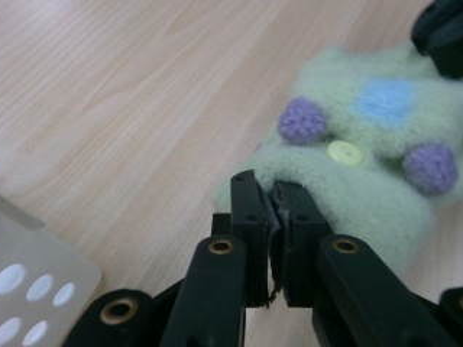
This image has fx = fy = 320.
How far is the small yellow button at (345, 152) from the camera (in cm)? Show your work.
Physical span ~ 1.1 cm
Edges: (328, 144), (362, 161)
Span in the image = sqrt((362 - 328)**2 + (161 - 144)**2) = 38 px
Depth = focal length * physical span / span in the image = 320 * 1.1 / 38 = 9.3 cm
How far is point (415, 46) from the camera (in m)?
0.10
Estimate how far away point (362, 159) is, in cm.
9.1
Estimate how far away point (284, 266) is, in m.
0.07
